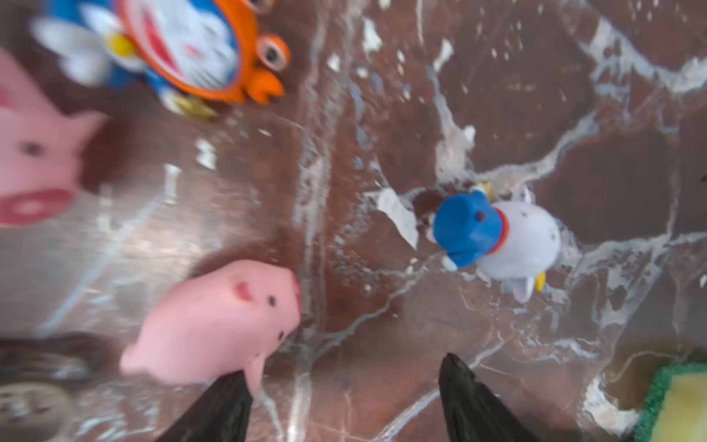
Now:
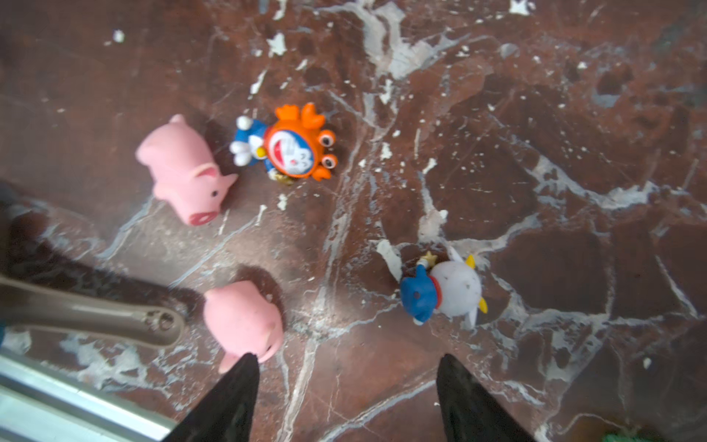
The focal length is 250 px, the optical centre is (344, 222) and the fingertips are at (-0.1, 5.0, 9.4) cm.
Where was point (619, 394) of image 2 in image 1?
[673, 322]
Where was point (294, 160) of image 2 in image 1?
[192, 45]
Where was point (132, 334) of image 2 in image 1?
out of view
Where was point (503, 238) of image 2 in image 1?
[551, 157]
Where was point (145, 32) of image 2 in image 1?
out of view
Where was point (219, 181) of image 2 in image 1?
[46, 124]
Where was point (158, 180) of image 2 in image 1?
out of view
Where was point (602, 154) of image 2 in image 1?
[678, 7]
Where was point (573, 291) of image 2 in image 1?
[633, 213]
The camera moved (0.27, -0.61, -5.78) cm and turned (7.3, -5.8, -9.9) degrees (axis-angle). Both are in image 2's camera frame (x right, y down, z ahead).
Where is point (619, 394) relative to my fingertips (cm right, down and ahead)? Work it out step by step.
Same point in image 1: (673, 322)
Lens distortion: small
Corrected for the turn = (673, 322) rotated by (-7.3, 5.8, 9.9) degrees = (756, 456)
Parallax in x = 756 - 619 = 137 px
Pixels from centre = 756 - 344 = 412 px
Depth = (focal length * move right - pixels from centre * move ahead) / parallax = (250 * 0.27 - 412 * (-5.78)) / 137 = (67.5 - (-2381.36)) / 137 = 2448.86 / 137 = 17.9 cm
Right of the camera ~ 19.8 cm
Down from the camera ~ 11.6 cm
From the fingertips = (right, down, depth) - fingertips = (19.8, 11.6, 17.9) - (-0.1, 5.0, 9.4) = (19.9, 6.6, 8.5) cm
Between the fingers? no
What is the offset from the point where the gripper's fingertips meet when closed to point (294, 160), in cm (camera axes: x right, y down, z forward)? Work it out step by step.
Same point in image 1: (192, 45)
Lens distortion: small
Corrected for the turn = (192, 45) rotated by (-7.3, 5.8, 9.9) degrees = (260, 78)
Parallax in y = 78 - 160 = -82 px
Pixels from centre = 78 - 222 = -144 px
Depth = (focal length * move down - pixels from centre * move ahead) / parallax = (250 * (-0.61) - (-144) * (-5.78)) / (-82) = (-152.5 - 832.32) / (-82) = -984.82 / (-82) = 12.0 cm
Right of the camera ~ -2.4 cm
Down from the camera ~ -2.8 cm
From the fingertips = (right, down, depth) - fingertips = (-2.4, -2.8, 12.0) - (-0.1, 5.0, 9.4) = (-2.3, -7.8, 2.6) cm
Between the fingers? no
